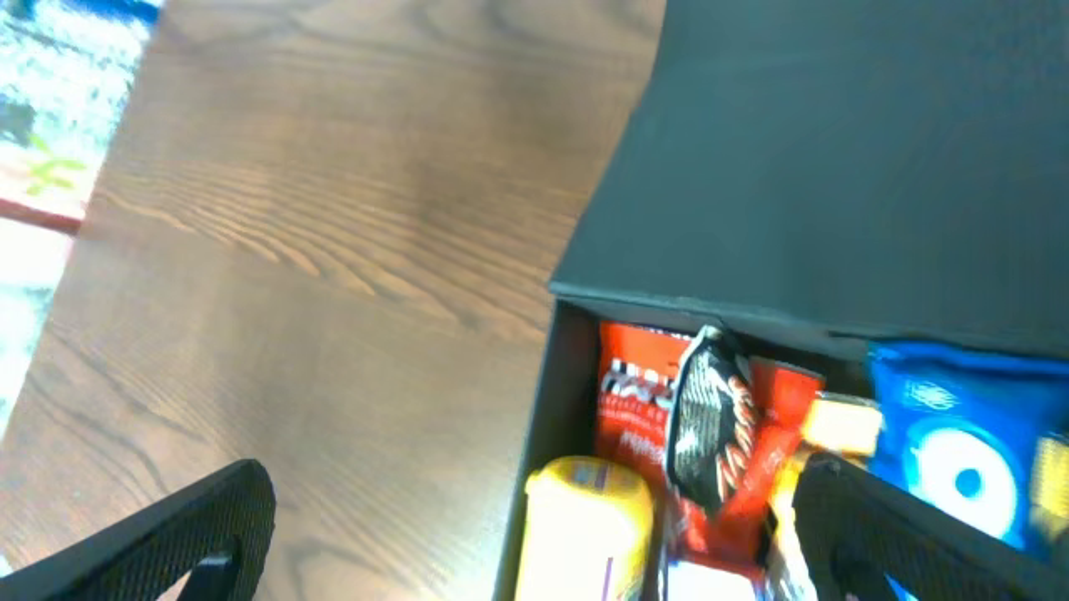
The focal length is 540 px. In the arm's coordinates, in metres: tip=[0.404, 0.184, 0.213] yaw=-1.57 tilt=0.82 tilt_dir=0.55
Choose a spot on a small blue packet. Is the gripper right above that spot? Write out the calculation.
Small blue packet: at (974, 403)
Going straight down, the gripper lands at: (714, 462)
Gap right in the picture: about 0.087 m
Gap up in the picture: about 0.021 m
Picture right, in the arm's axes = (cos(yaw), sin(yaw)) = (cos(-1.57), sin(-1.57)) = (0.001, -1.000)
Picture up, in the arm's axes = (-sin(yaw), cos(yaw)) = (1.000, 0.001)
Move = gap right * picture right + gap up * picture up = 0.087 * (0.001, -1.000) + 0.021 * (1.000, 0.001) = (0.021, -0.087) m
Target = tip + move = (0.404, 0.184) + (0.021, -0.087) = (0.425, 0.097) m
Length of the move = sqrt(0.021^2 + (-0.087)^2) = 0.089 m
Lined up (within 0.02 m)? 0.089 >= 0.02, so no
